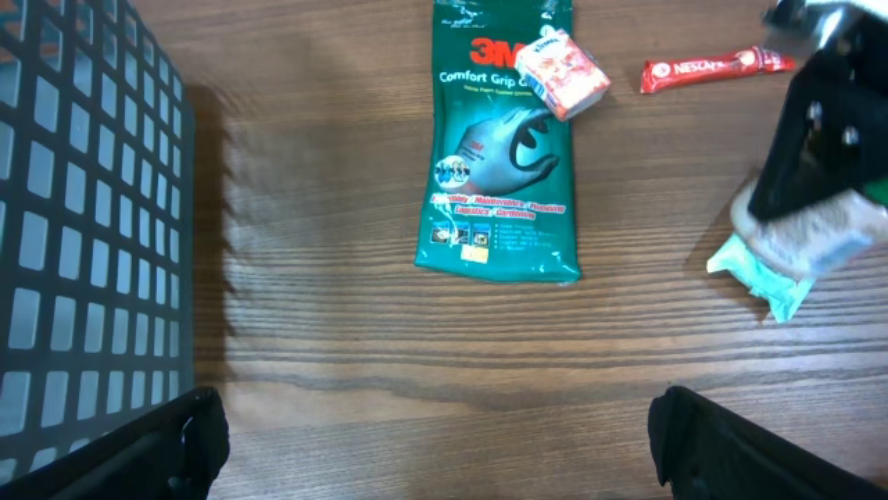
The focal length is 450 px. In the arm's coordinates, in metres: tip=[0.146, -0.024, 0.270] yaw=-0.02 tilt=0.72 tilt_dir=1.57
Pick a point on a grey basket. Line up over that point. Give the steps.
Grey basket: pixel (97, 117)
Where the gripper would land: (448, 383)
Error right in the image ~ -0.208 m
Error up in the image ~ 0.152 m
Image right, in the arm's axes = (cos(yaw), sin(yaw)) = (cos(-0.02), sin(-0.02)) = (1.000, -0.020)
Image up, in the arm's axes = (-sin(yaw), cos(yaw)) = (0.020, 1.000)
Move = error right * image right + error up * image up = -0.208 * (1.000, -0.020) + 0.152 * (0.020, 1.000) = (-0.205, 0.156) m
New position = tip + move = (0.146, -0.024) + (-0.205, 0.156) = (-0.059, 0.132) m
Length of the move = sqrt((-0.205)**2 + 0.156**2) = 0.258 m
Lined up before moving (within 0.02 m)? 0.258 >= 0.02, so no
